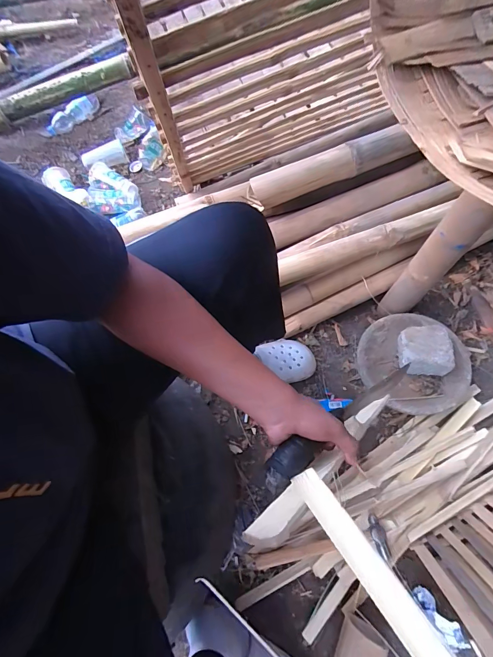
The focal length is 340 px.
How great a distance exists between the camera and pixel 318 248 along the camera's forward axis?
80.8 cm

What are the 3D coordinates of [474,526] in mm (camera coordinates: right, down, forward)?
(454, 394, 672)

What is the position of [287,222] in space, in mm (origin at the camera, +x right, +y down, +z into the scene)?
(102, -265, 841)

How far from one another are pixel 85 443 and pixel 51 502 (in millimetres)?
62

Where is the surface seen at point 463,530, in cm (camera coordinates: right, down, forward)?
(43.4, 40.6, 67.7)

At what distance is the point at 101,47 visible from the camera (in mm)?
1376

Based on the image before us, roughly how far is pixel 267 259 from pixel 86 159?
93.3 cm

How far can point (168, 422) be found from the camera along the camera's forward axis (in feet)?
2.203

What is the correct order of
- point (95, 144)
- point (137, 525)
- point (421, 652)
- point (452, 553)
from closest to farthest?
point (421, 652)
point (137, 525)
point (452, 553)
point (95, 144)

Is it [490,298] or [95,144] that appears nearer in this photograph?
[490,298]

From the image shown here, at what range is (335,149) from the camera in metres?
0.820

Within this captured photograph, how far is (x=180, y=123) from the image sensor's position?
631 mm

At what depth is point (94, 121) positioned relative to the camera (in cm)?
127.4

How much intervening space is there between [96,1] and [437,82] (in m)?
1.760

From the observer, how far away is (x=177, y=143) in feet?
2.188

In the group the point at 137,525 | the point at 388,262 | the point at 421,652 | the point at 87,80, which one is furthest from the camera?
the point at 87,80

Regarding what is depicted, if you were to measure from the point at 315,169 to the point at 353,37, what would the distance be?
24.7cm

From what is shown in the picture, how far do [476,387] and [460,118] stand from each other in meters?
0.706

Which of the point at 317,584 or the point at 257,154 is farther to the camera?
the point at 257,154

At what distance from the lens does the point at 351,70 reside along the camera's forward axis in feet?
2.322

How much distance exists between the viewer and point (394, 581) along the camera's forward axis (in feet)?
0.842

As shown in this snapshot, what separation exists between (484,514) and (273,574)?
0.446 m
